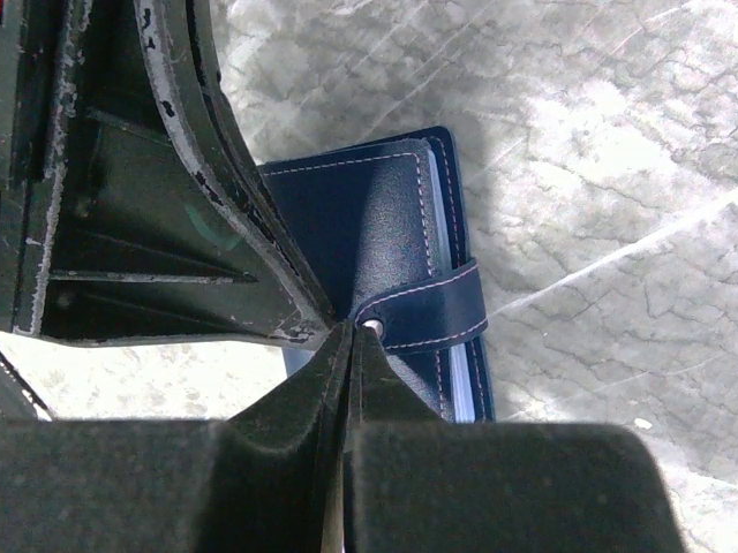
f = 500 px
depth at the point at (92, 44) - 0.085 meters
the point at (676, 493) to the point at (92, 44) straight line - 0.186 meters
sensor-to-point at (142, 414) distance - 0.277 meters
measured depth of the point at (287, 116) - 0.184 meters
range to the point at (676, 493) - 0.149 meters
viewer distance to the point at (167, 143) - 0.104 meters
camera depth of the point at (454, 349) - 0.151 meters
